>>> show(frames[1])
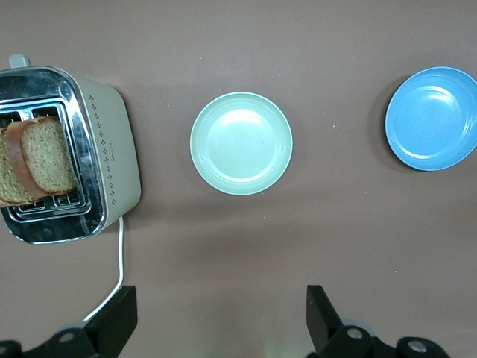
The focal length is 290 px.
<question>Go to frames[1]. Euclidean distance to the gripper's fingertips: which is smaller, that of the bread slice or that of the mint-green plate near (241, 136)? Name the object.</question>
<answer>The bread slice</answer>
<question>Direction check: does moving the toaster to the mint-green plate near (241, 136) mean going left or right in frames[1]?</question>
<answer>Right</answer>
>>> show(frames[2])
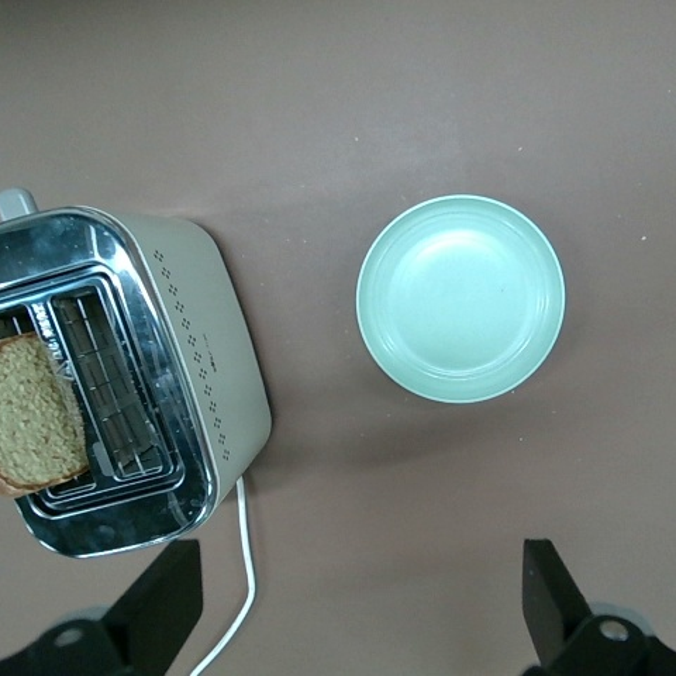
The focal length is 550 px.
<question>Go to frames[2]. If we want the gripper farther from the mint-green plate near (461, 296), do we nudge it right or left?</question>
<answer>Left</answer>
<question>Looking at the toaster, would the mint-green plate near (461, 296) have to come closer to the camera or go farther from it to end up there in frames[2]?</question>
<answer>Closer</answer>
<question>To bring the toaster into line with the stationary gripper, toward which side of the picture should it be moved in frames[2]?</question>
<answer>Right</answer>
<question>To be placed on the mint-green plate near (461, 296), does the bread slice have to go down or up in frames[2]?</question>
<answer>Up</answer>
